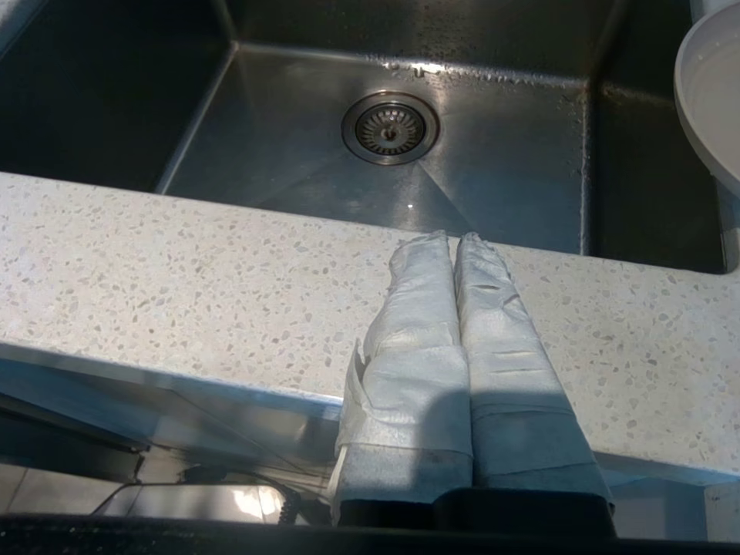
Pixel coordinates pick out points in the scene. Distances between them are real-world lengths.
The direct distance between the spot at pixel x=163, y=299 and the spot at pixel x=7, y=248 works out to 0.101 m.
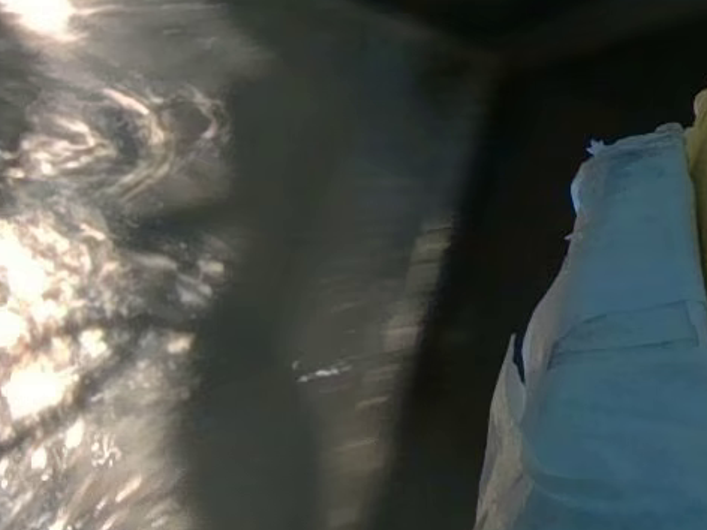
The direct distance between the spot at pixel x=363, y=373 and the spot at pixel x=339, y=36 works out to 0.159 m.
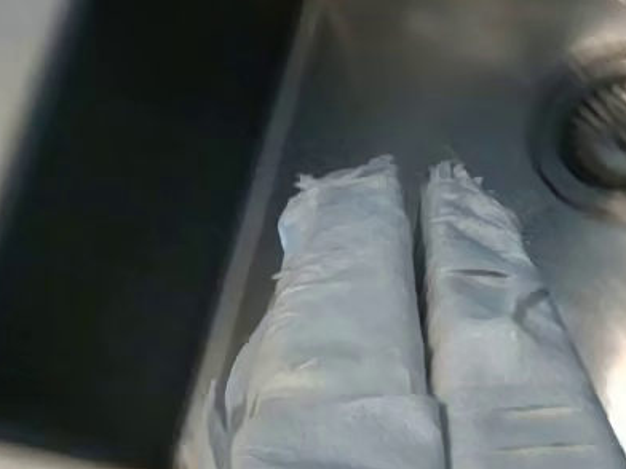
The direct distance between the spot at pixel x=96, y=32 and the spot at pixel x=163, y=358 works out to 0.198 m.
